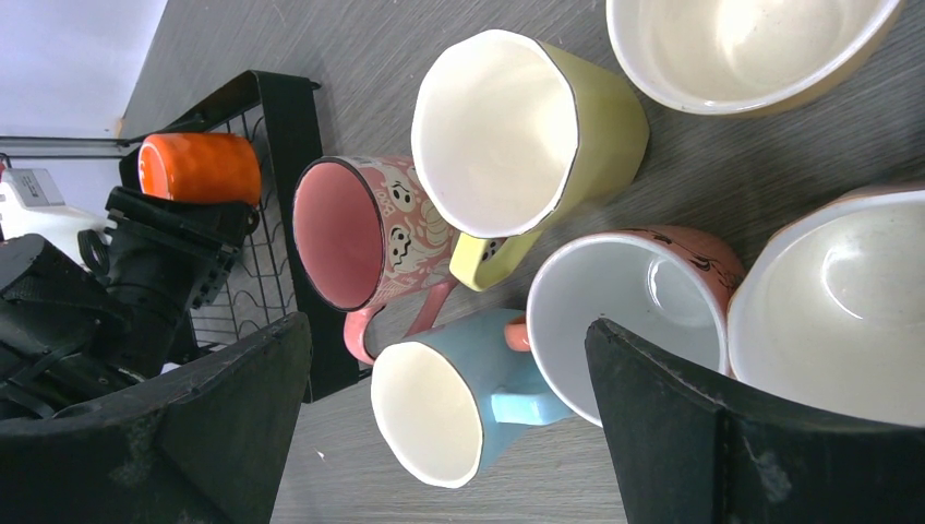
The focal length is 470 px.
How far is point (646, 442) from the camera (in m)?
0.103
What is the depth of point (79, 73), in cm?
69.4
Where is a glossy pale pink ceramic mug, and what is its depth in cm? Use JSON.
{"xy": [374, 235], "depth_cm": 25.5}
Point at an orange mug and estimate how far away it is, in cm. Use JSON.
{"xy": [197, 166], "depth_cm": 40.8}
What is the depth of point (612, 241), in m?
0.175
